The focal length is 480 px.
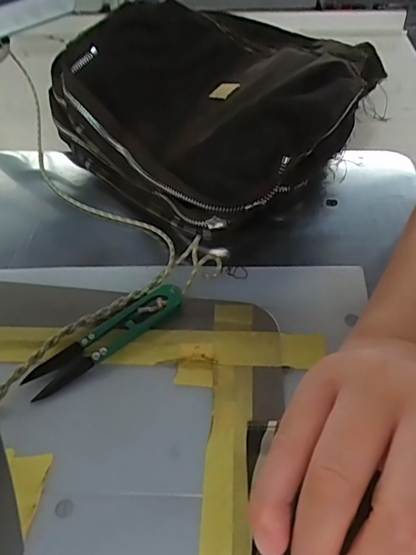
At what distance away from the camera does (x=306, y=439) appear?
0.15 meters

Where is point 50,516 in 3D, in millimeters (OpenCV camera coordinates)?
(-77, 117, 236)

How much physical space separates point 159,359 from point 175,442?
0.172ft

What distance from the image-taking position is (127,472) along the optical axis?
9.84 inches

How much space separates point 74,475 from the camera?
0.25 meters

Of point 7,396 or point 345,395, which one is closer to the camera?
point 345,395

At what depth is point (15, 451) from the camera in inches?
10.15

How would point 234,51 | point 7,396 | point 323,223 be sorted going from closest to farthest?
point 7,396 → point 323,223 → point 234,51

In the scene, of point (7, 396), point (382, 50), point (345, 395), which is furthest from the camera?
point (382, 50)

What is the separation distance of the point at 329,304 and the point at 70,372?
0.552 ft

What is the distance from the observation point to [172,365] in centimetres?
28.7

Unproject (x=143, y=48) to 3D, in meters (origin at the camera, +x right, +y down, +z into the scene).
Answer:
(-0.059, -0.212, 0.442)

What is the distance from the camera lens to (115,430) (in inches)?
10.42

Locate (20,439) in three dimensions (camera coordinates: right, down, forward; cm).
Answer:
(-10.2, 8.8, 26.3)

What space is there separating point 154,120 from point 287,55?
0.12 metres

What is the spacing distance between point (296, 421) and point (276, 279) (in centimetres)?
18.1

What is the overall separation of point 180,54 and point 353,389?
0.38m

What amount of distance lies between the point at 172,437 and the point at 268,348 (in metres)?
0.08

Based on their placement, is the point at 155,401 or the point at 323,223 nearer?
the point at 155,401

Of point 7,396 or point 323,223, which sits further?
point 323,223

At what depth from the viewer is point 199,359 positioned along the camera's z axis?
0.940 feet

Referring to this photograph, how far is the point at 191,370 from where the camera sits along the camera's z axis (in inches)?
11.17

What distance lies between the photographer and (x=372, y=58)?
0.45m
